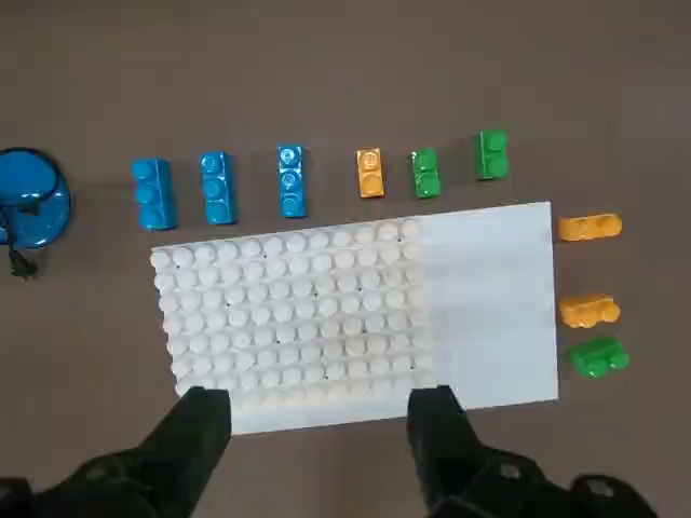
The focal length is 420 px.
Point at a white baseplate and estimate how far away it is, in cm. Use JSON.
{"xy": [486, 301], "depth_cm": 60.4}
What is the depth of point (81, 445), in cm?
64.9
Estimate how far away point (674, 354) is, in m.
0.63
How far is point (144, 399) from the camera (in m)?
0.64
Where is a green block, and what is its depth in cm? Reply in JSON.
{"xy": [597, 357], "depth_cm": 58.9}
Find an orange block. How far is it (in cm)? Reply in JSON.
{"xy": [369, 173], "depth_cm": 54.7}
